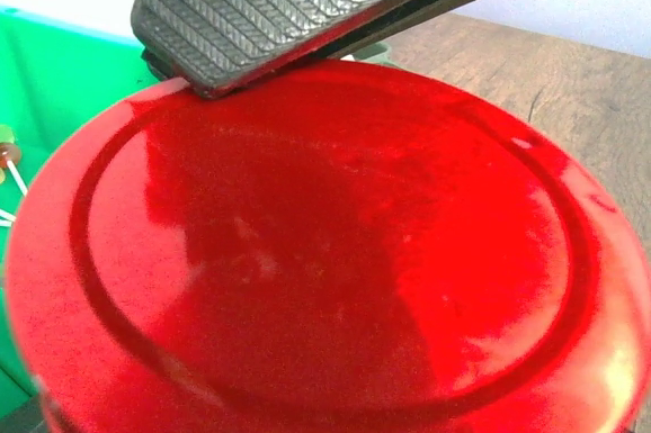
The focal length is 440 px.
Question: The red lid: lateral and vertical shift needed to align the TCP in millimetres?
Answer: Right: 4 mm and up: 47 mm.

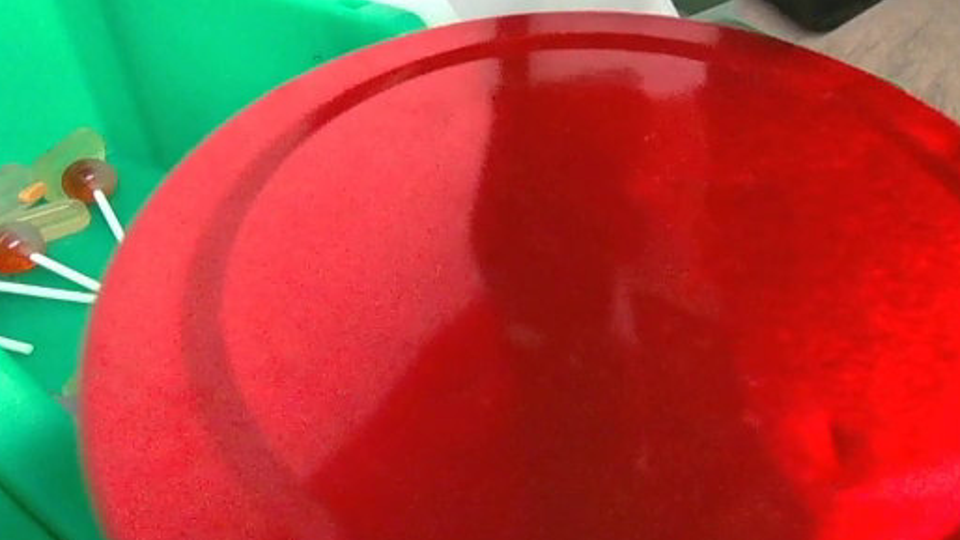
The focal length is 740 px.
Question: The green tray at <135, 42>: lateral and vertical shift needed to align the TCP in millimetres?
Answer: Left: 132 mm and up: 36 mm.

